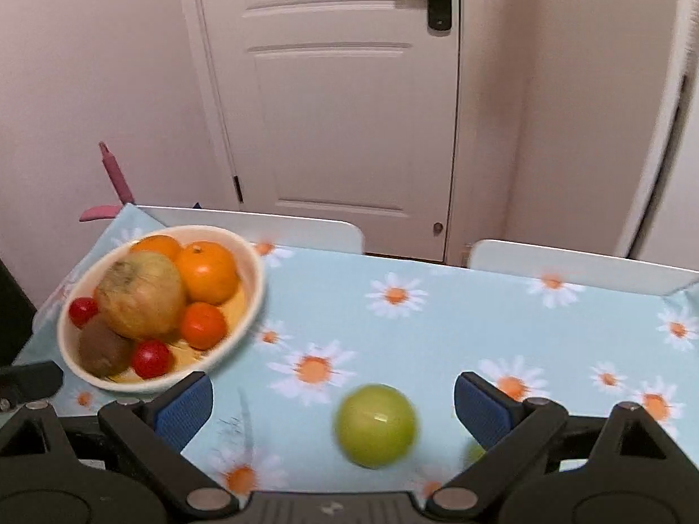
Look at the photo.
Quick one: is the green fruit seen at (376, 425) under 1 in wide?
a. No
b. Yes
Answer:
a
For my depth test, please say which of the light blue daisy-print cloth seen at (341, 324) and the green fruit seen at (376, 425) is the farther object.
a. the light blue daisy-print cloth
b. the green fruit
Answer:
a
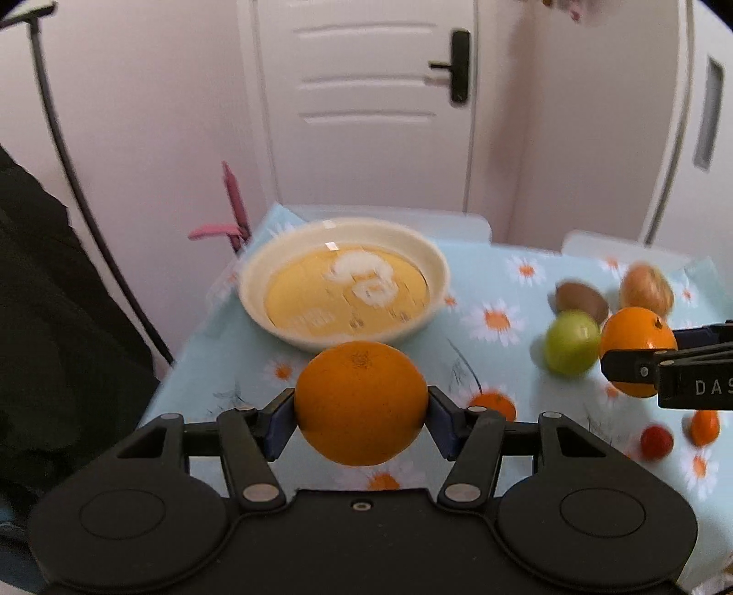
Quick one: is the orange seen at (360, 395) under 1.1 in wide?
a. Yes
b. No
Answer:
b
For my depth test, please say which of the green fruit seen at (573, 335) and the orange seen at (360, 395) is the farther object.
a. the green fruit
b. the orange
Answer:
a
